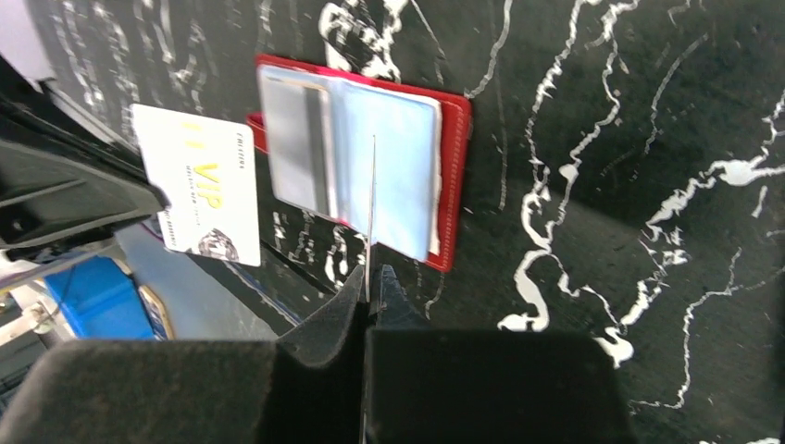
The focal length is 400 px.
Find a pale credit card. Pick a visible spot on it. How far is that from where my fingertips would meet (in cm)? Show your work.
Where the fingertips would meet: pixel (371, 273), depth: about 14.9 cm
Pale credit card: pixel (197, 148), depth: about 18.3 cm
Ahead = object depth - fingertip depth = 18.3 - 14.9 = 3.4 cm
Right of the fingertips: about -8.2 cm
Down from the fingertips: about -5.3 cm
Distance = sqrt(ahead^2 + right^2 + down^2) = sqrt(3.4^2 + (-8.2)^2 + (-5.3)^2) = 10.3 cm
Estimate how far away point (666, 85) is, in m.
0.138
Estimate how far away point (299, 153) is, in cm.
26.5
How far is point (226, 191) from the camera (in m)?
0.196
